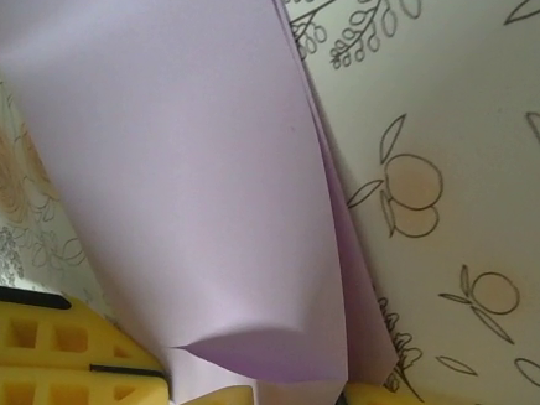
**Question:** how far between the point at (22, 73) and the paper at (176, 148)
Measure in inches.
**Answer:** About 2.3 inches, straight-line.

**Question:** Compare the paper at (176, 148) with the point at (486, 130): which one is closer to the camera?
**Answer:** It looks like the point at (486, 130) is nearer.

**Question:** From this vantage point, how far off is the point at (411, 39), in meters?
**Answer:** Roughly 0.067 meters.

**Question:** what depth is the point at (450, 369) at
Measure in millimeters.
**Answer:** About 79 millimeters from the camera.

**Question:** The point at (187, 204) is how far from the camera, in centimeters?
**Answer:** The depth is 10.8 centimeters.

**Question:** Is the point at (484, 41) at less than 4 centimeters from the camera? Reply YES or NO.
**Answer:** NO

